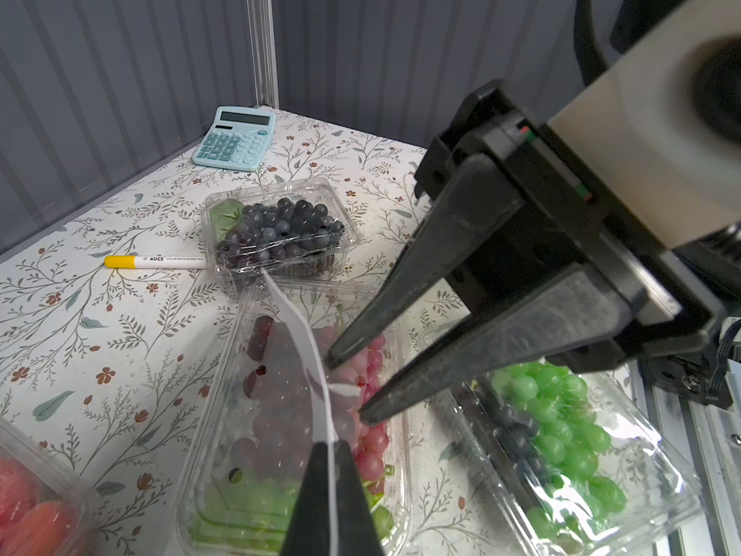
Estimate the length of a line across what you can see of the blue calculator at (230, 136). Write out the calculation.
Actual span ~ 12.2 cm
Edge pixels: (207, 133), (270, 142)
Apparent span = sqrt((270 - 207)**2 + (142 - 133)**2) = 64 px
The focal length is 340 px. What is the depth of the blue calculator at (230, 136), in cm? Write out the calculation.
Depth = focal length * actual span / apparent span = 340 * 12.2 / 64 = 64.8 cm
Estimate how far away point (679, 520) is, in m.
0.215
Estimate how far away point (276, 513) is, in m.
0.217
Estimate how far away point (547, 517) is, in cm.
21.6
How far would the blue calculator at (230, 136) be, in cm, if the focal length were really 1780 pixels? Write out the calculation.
Depth = focal length * actual span / apparent span = 1780 * 12.2 / 64 = 339.3 cm
